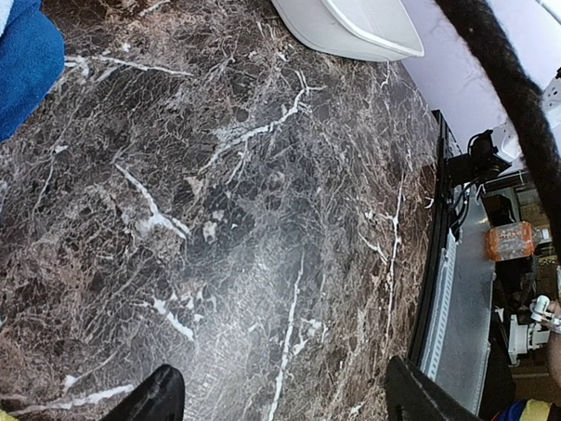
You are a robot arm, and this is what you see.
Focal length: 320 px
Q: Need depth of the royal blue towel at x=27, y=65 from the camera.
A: 13.1 centimetres
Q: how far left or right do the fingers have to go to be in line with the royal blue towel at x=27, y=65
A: left by 14.8 centimetres
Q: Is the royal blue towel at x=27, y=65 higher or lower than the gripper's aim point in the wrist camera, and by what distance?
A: up by 11.1 centimetres
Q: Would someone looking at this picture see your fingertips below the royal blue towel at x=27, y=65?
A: yes
